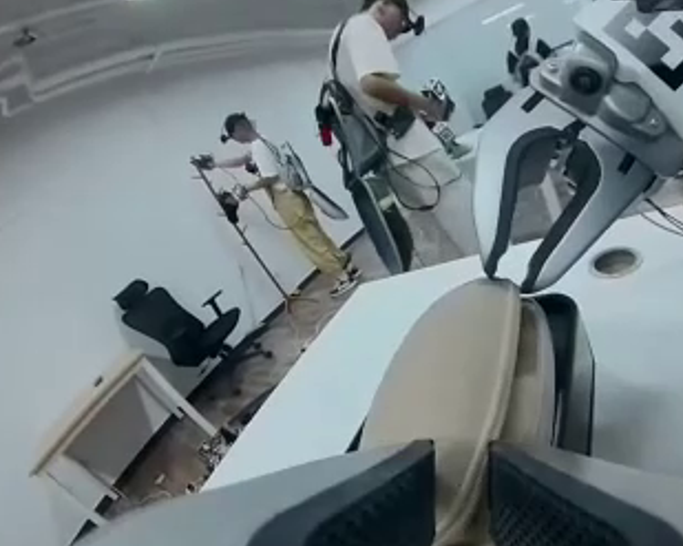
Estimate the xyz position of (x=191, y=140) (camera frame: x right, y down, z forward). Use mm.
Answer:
(-1581, -1313, 3417)

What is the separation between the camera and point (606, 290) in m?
0.27

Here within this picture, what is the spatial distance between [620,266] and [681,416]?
20.5 centimetres

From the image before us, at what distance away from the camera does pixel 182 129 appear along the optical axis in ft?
11.05

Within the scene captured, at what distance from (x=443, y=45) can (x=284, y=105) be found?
2604mm

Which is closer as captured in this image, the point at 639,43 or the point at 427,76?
the point at 639,43

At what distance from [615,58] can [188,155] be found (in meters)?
3.84

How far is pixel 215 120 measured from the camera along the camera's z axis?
3.59 metres

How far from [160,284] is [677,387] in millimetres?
3478

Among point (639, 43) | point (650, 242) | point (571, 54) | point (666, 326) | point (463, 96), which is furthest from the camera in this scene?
point (463, 96)

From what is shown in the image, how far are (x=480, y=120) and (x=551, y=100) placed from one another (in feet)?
18.03

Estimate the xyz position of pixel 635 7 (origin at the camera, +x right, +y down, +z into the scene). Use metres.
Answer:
(0.122, -0.130, 0.090)

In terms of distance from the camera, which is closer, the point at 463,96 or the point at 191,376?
the point at 191,376

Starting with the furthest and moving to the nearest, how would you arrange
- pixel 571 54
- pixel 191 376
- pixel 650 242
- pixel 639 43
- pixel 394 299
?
pixel 191 376, pixel 394 299, pixel 650 242, pixel 571 54, pixel 639 43

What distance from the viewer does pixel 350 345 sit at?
511 mm

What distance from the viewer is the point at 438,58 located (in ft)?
15.04

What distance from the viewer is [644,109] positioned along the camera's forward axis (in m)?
0.11

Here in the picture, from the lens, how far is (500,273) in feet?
1.41

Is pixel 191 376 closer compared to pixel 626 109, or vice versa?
pixel 626 109

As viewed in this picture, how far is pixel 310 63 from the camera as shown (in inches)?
174.47

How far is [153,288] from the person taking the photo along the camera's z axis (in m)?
2.97

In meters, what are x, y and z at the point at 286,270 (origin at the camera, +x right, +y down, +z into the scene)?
(-0.605, -0.025, 3.829)

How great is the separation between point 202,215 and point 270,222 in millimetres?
696
